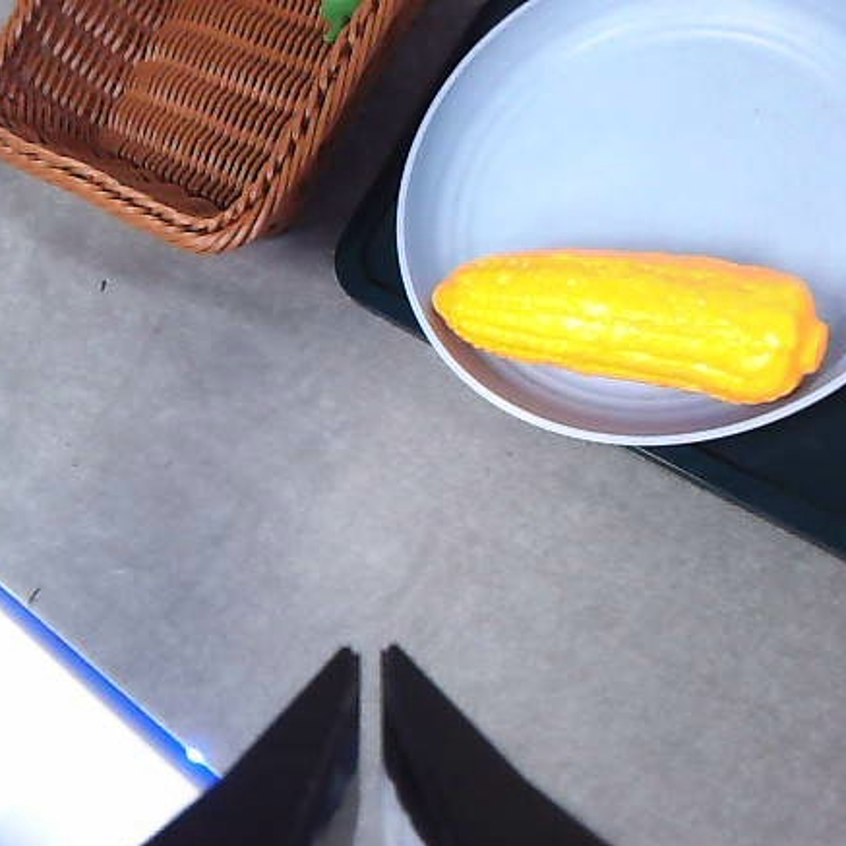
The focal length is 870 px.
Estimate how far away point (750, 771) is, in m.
0.29
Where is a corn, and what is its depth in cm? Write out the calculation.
Pixel: (632, 322)
Edge pixels: (446, 277), (828, 350)
Apparent size = √((828 − 446)² + (350 − 277)²) = 389 px
Real size ≈ 13.2 cm
Depth = focal length × real size / apparent size = 870 × 13.2 / 389 = 29.5 cm
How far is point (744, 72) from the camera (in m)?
0.34
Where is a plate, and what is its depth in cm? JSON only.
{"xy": [622, 117], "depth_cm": 35.7}
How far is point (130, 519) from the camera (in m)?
0.41
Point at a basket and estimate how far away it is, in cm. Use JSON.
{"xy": [186, 107], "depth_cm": 43.8}
